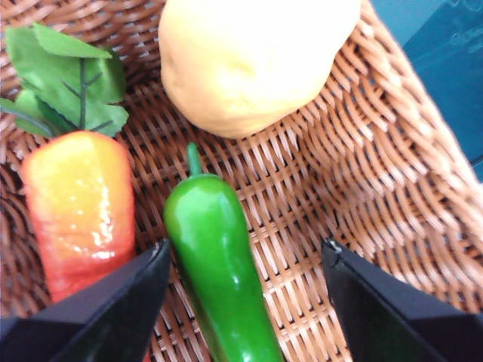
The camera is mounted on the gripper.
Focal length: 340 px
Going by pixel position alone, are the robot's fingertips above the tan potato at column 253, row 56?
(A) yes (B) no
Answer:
B
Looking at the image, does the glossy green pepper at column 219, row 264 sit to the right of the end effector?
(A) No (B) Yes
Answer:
A
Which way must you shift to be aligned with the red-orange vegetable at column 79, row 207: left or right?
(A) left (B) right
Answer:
A
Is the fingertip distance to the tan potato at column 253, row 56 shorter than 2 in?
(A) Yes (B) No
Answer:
B
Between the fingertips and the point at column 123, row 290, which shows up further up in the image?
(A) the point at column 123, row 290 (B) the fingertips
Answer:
B
